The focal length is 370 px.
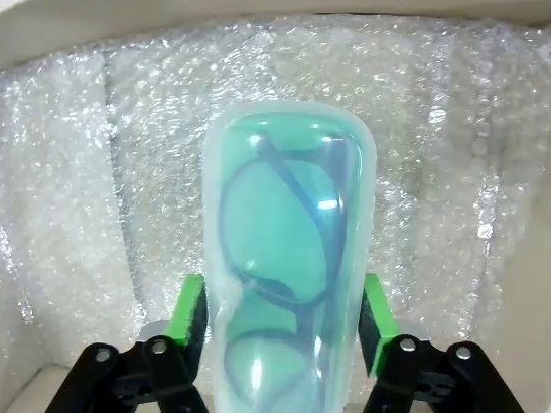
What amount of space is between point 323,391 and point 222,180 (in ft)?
0.293

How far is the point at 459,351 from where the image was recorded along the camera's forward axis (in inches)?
3.72

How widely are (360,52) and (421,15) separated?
0.036 m

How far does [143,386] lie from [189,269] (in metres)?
0.130

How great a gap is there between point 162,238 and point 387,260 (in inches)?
5.20

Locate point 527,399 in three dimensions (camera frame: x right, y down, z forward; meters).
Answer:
(0.148, 0.113, 0.158)

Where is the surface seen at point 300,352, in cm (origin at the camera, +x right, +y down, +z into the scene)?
(0.9, 5.3, 12.7)

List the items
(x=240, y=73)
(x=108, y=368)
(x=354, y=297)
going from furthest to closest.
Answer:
1. (x=240, y=73)
2. (x=354, y=297)
3. (x=108, y=368)

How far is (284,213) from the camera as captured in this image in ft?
0.392

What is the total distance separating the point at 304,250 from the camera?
0.121m

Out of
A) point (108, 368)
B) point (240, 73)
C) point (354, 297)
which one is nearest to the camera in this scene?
point (108, 368)

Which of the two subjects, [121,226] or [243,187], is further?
[121,226]

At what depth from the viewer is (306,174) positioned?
0.118 metres

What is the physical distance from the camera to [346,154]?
11.8cm

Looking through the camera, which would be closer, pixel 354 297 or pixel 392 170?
pixel 354 297

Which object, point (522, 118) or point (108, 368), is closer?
point (108, 368)

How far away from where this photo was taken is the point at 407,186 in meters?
0.178

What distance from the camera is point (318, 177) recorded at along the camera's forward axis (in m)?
0.118

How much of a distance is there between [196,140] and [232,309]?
101mm

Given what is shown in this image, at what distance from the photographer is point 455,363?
0.089 metres

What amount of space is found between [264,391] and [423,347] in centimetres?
6.5

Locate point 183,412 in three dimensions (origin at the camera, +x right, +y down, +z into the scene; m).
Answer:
(-0.022, 0.049, 0.077)

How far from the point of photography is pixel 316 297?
0.124 meters
